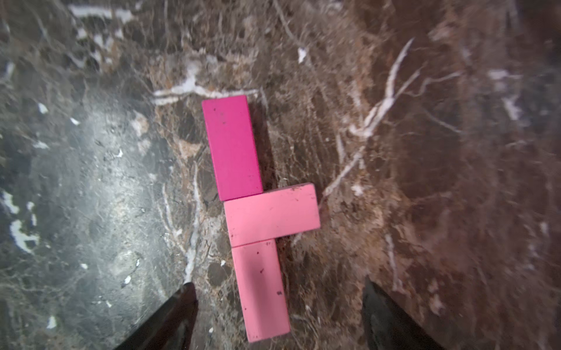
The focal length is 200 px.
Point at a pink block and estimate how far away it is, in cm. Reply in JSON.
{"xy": [261, 290], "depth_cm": 13.2}
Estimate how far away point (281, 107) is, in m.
0.143
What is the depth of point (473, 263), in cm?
16.0
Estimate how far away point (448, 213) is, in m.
0.157
